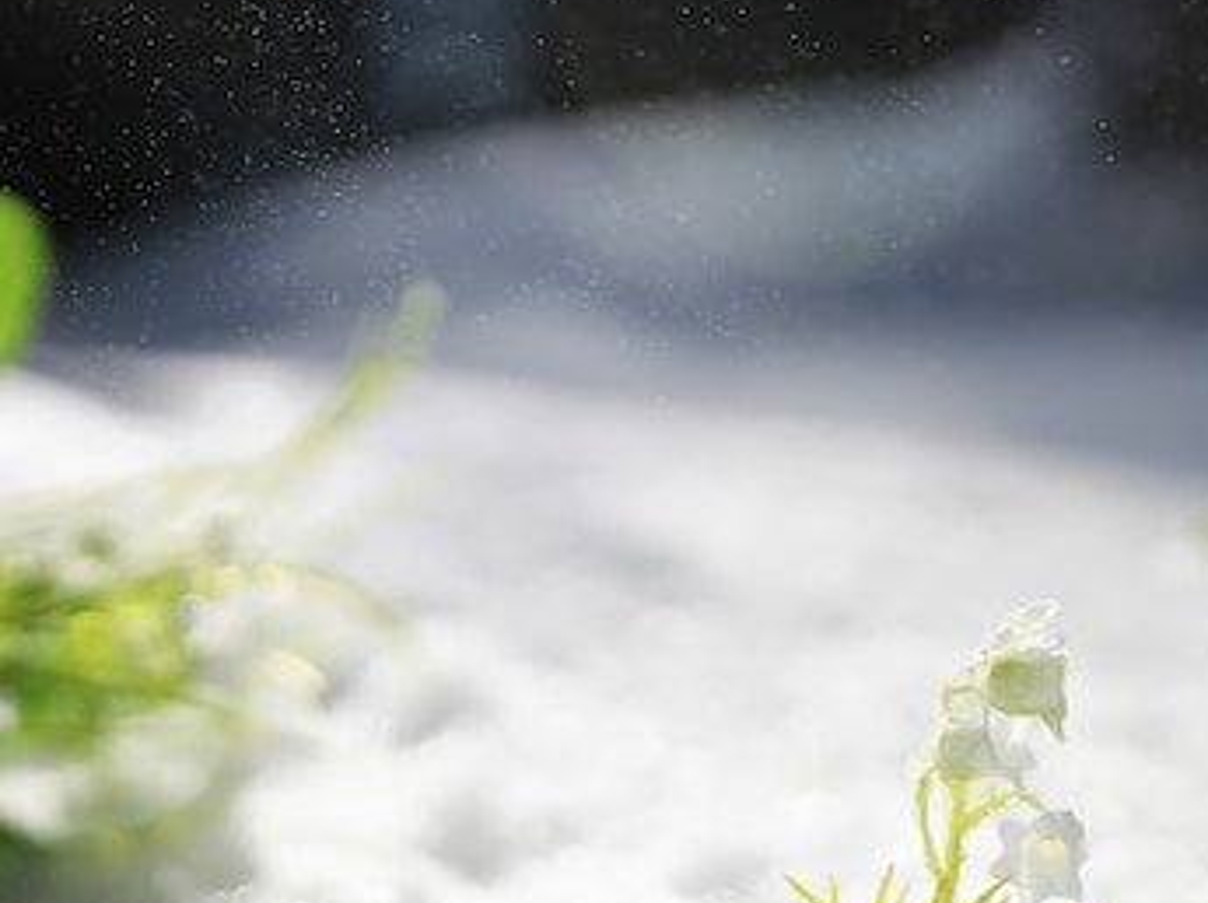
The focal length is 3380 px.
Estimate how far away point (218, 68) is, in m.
0.89
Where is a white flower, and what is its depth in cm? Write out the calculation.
Pixel: (1027, 666)
Edge pixels: (1024, 607), (1031, 715)
Apparent size = sqrt((1031 - 1024)^2 + (715 - 607)^2) = 108 px
True size: about 1.7 cm
Depth = focal length * true size / apparent size = 3380 * 1.7 / 108 = 53.2 cm
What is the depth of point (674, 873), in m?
0.73
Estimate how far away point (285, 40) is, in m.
0.89
